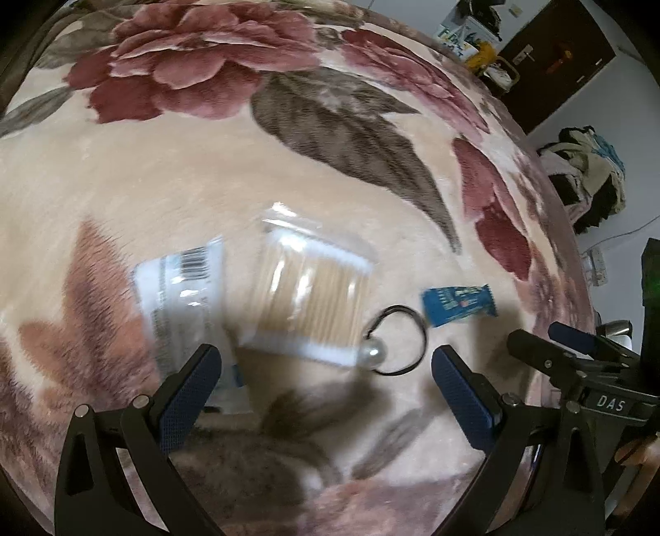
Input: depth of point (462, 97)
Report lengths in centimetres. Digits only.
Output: 46.8
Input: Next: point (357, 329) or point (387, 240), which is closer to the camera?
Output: point (357, 329)
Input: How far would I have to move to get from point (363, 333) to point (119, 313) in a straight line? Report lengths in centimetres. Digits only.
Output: 16.8
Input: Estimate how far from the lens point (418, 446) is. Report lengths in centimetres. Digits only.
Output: 16.1
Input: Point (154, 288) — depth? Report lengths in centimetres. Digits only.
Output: 11.4
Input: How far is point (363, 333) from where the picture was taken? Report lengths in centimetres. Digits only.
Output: 17.2
